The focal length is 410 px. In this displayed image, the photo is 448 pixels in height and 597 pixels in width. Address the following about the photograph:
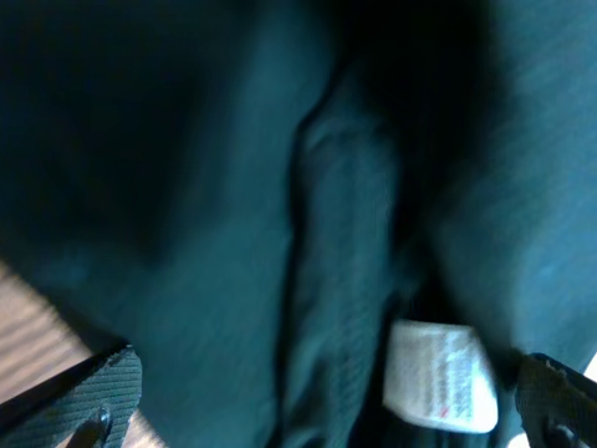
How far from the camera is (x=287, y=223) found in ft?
0.377

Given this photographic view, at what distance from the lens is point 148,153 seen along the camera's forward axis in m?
0.098

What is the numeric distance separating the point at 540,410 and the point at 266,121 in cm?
9.1

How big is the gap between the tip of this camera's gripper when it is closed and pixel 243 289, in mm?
33

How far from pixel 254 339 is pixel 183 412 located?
28 millimetres

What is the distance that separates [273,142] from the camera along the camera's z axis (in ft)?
0.349

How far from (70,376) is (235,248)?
47mm

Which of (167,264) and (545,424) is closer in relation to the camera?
(545,424)

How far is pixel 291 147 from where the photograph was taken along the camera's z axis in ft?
0.358

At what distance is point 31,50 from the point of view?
90 millimetres

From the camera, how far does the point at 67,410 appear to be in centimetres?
7.4

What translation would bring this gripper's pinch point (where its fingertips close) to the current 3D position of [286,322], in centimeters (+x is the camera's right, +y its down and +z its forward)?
(-1.0, -0.5, 2.5)

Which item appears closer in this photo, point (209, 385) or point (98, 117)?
point (98, 117)

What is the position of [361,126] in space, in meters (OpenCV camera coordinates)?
(0.017, -0.027, 0.111)

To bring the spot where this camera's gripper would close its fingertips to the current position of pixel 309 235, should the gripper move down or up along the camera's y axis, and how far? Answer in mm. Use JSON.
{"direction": "up", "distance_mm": 31}

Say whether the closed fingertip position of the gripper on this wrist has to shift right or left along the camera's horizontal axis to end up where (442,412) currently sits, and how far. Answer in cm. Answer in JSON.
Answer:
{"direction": "right", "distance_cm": 3.1}

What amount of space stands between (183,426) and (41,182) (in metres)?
0.075

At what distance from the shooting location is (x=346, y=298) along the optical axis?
11.7cm

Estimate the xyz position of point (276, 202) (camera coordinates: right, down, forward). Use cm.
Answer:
(-0.6, -0.6, 11.2)

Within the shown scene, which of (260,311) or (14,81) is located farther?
(260,311)

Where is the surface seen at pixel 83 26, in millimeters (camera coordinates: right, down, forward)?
(-46, -43, 91)

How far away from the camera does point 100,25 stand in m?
0.091

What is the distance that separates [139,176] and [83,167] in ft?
0.041

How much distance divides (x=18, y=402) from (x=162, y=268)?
43 mm

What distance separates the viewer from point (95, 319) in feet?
0.360
